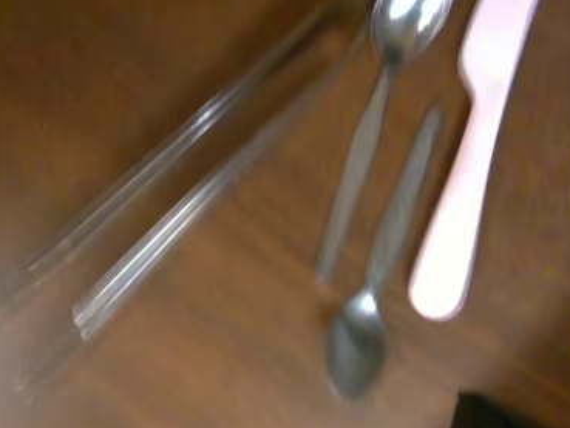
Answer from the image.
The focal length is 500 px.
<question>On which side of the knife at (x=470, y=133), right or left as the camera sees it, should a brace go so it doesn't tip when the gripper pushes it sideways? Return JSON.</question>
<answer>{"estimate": "right"}</answer>
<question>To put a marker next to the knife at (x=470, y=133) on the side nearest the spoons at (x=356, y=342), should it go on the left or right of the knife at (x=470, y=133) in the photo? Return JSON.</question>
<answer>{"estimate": "left"}</answer>
